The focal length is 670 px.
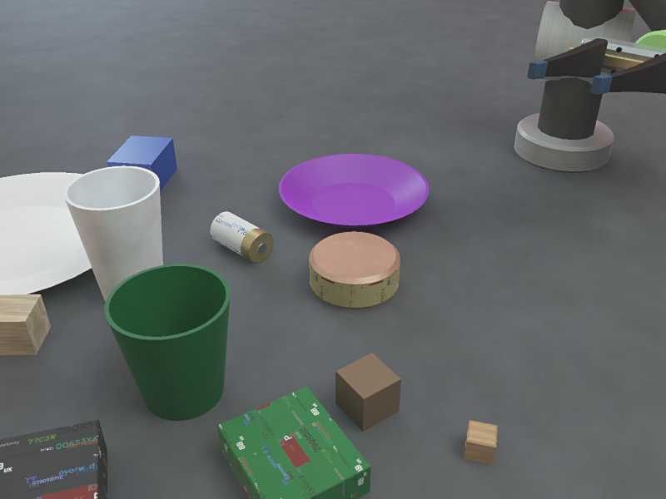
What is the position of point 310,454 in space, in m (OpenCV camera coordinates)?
(-0.015, 0.135, 0.440)

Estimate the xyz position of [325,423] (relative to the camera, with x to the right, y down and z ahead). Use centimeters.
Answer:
(-0.5, 12.1, 46.2)

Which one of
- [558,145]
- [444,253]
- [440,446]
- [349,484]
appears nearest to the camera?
[349,484]

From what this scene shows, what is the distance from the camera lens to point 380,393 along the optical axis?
482 mm

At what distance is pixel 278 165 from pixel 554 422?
1.598ft

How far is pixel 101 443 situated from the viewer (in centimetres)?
45.7

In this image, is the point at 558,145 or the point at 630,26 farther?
the point at 558,145

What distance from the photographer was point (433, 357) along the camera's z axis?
558 millimetres

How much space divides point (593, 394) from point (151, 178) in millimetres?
409

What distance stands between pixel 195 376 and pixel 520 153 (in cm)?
55.9

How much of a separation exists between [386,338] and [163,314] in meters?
0.188

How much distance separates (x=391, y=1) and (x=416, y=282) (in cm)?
110.5

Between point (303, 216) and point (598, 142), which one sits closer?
point (303, 216)

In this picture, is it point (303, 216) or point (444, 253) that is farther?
point (303, 216)

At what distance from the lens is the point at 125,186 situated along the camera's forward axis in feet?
2.000

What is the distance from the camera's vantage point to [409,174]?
0.788 m

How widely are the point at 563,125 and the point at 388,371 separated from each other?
47.8 cm

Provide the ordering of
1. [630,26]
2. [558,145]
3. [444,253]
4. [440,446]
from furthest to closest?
[558,145], [630,26], [444,253], [440,446]

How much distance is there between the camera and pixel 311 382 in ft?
1.752

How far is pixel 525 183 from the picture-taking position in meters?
0.812

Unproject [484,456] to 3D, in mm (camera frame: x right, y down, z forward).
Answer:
(105, 143, 463)

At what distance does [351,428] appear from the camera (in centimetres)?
49.4

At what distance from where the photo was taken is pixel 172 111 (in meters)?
1.008
